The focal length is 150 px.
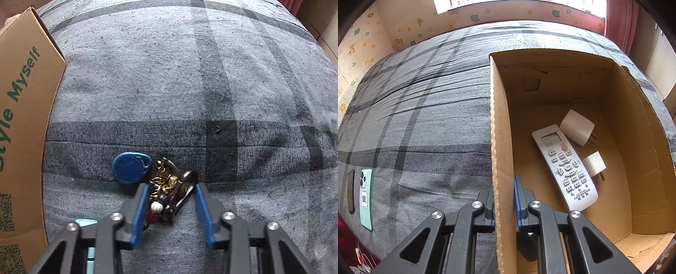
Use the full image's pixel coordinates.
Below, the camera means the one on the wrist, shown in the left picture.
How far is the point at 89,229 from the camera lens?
0.209 feet

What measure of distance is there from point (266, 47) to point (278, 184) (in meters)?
0.193

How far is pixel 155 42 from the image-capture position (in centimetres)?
16.6

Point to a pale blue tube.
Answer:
(90, 254)

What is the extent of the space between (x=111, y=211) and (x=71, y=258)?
0.222 feet

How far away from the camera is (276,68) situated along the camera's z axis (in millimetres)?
151

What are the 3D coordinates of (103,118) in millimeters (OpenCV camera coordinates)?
(-60, -17, 132)

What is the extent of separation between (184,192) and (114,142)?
0.071 m

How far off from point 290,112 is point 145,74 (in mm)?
162

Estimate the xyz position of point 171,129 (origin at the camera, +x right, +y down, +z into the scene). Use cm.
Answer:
(0.2, -0.6, 12.6)

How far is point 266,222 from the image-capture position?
0.308 ft

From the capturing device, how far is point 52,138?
0.412 ft

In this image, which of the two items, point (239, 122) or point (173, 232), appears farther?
point (239, 122)

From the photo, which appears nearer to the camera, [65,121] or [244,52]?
[65,121]

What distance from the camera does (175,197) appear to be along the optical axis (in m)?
0.109

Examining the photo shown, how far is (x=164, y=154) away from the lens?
0.397 feet

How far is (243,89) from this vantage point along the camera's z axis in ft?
0.449

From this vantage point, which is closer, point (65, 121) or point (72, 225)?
point (72, 225)
